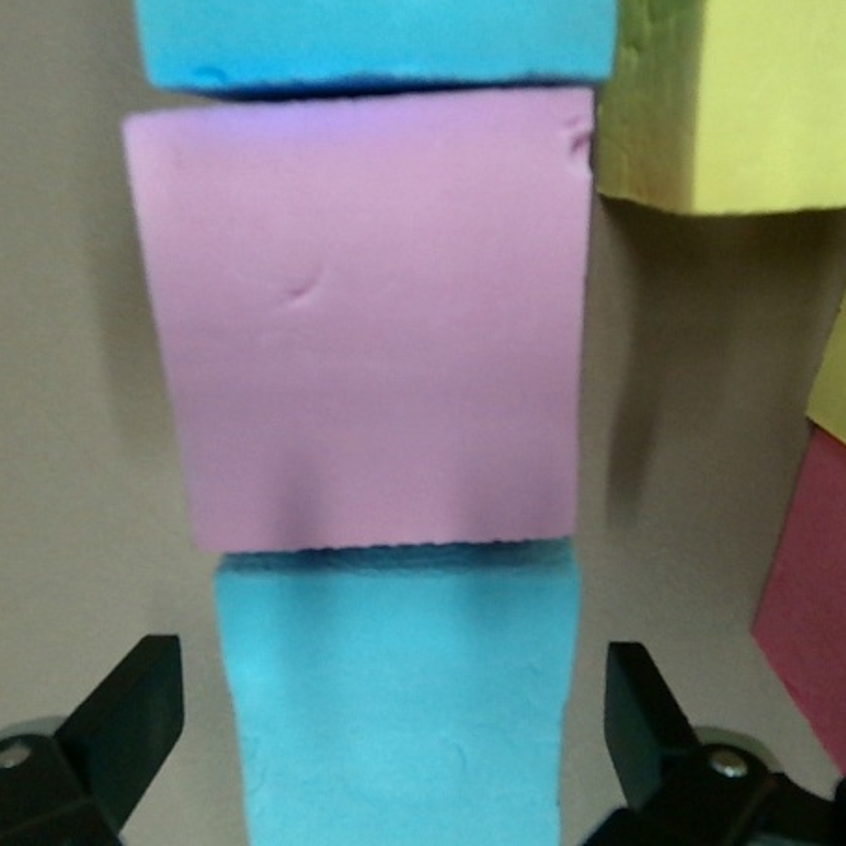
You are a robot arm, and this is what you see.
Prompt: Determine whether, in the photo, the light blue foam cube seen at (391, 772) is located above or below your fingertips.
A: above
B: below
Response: B

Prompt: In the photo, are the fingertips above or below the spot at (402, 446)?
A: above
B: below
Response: B

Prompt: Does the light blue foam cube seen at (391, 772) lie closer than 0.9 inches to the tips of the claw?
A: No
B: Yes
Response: A

